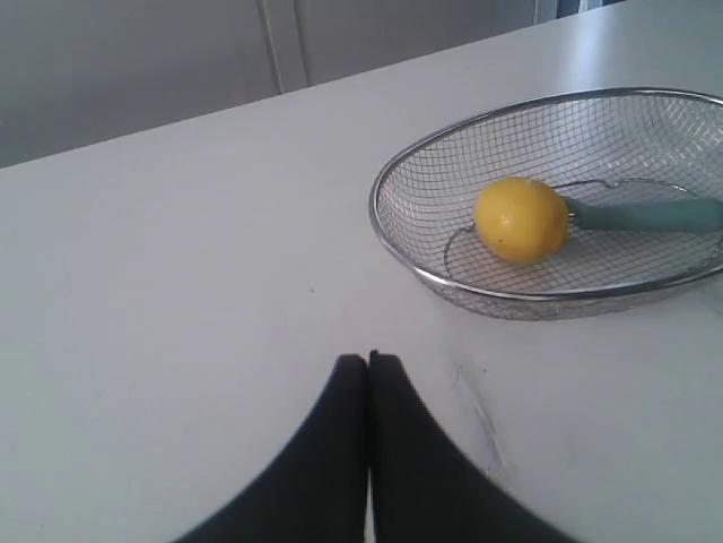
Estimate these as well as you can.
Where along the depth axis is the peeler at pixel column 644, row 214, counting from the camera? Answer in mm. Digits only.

396

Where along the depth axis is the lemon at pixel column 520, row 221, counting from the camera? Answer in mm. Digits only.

361

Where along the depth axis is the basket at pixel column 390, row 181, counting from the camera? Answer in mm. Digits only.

405

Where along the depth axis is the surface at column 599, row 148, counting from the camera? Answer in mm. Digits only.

470

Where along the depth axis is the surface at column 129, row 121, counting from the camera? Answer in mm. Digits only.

856

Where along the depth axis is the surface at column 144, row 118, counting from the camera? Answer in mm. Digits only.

862

